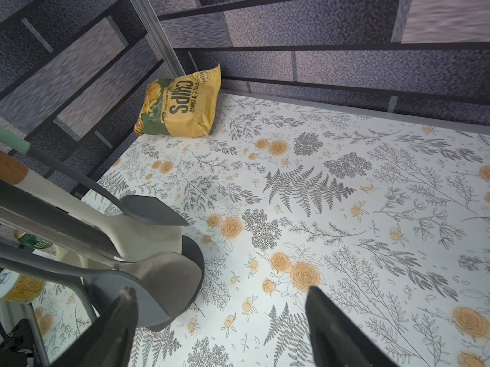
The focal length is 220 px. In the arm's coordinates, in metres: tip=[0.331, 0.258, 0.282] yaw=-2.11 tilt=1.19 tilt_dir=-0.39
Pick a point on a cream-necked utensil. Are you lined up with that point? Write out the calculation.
Cream-necked utensil: at (139, 240)
Spot straight below the gripper: (290, 346)
Error right in the picture ≈ -0.153 m
Error up in the picture ≈ 0.096 m
Picture right, in the arm's axes = (cos(yaw), sin(yaw)) = (cos(-2.11), sin(-2.11)) = (-0.513, -0.858)
Picture up, in the arm's axes = (-sin(yaw), cos(yaw)) = (0.858, -0.513)
Move = error right × picture right + error up × picture up = -0.153 × (-0.513, -0.858) + 0.096 × (0.858, -0.513) = (0.161, 0.082) m
Goal = tip + move = (0.331, 0.258) + (0.161, 0.082) = (0.492, 0.340) m
Length of the move = √(0.161² + 0.082²) = 0.181 m
Lined up (within 0.02 m)? 0.181 ≥ 0.02, so no
